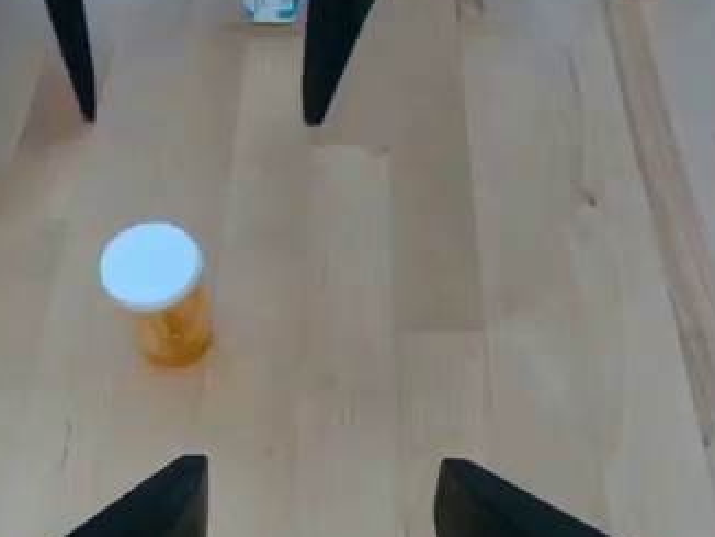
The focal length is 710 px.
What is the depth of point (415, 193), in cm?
40.8
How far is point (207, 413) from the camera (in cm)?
35.6
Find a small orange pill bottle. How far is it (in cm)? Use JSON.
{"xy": [150, 264], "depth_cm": 32.0}
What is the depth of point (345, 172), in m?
0.421
